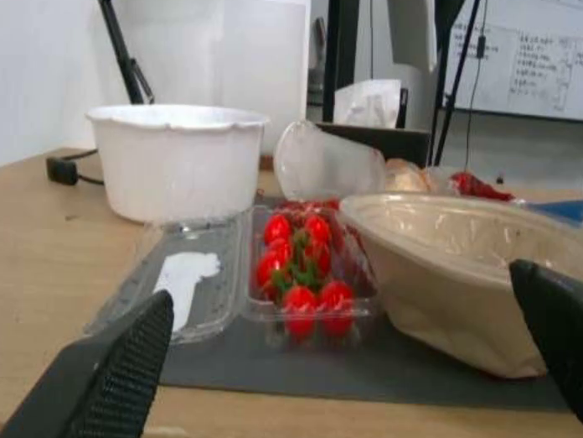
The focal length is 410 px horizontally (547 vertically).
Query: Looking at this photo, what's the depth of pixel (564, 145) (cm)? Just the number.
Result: 279.6
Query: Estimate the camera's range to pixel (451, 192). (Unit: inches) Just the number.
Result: 18.6
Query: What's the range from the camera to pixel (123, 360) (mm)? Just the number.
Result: 85
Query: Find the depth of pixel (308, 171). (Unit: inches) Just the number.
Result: 20.8
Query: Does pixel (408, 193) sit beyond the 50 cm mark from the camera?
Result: no
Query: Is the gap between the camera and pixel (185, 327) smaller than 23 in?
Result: yes
